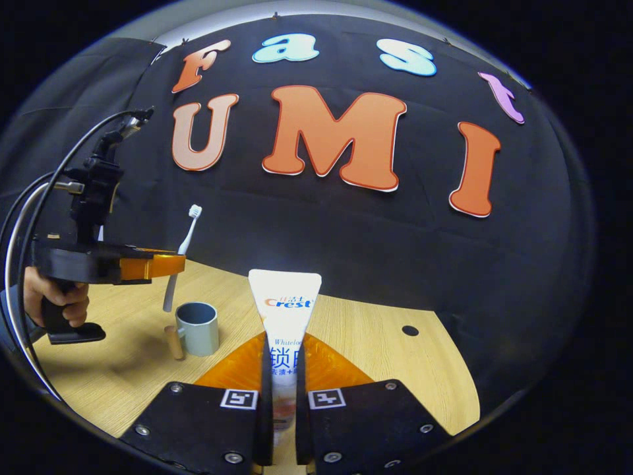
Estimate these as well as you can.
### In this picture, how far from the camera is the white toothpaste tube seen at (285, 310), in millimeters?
136 mm.

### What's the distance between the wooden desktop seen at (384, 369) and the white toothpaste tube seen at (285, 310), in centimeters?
36.5 cm.

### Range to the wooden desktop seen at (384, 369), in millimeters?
341 mm.

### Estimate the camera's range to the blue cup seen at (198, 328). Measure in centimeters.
27.3 cm.

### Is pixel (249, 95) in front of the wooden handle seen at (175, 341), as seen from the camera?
Nope.

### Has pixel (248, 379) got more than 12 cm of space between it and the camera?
Nope.

